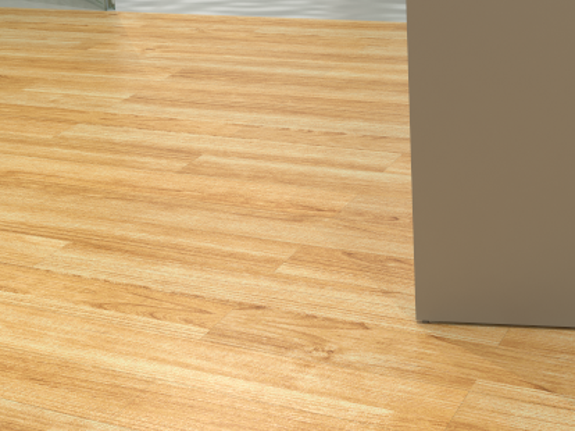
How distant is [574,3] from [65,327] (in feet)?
4.70

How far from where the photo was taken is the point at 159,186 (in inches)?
157

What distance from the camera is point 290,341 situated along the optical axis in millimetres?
2964

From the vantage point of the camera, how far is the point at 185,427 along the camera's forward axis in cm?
262

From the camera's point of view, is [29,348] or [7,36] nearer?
[29,348]

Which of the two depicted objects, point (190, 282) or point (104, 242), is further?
point (104, 242)

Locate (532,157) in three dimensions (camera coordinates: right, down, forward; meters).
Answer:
(0.54, -0.13, 2.82)

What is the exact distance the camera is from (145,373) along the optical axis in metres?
2.85

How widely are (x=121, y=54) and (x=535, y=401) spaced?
3491 mm

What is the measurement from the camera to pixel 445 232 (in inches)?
115

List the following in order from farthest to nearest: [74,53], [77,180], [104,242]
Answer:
[74,53] > [77,180] > [104,242]

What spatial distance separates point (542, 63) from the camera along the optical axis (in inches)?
108

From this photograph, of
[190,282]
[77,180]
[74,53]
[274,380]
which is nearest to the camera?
[274,380]

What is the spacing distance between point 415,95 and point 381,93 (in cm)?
206

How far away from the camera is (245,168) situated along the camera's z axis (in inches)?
162

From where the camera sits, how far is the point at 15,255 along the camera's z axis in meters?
3.52

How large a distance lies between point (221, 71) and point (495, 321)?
2.61 metres

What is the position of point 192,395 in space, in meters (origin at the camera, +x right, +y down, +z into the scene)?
(-0.21, 0.39, 2.75)

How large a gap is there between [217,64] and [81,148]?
3.89 feet

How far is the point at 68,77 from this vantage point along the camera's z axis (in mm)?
5387

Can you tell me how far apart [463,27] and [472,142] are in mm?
267

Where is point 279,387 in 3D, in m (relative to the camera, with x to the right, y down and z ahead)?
(-0.02, 0.37, 2.77)
